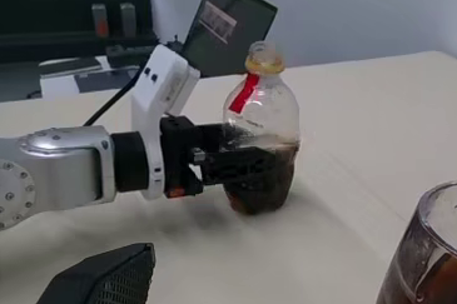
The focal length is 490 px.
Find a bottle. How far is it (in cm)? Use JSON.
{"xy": [263, 114], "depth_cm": 41.3}
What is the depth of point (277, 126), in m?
0.423
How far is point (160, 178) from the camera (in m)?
0.393
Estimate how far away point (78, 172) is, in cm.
36.4
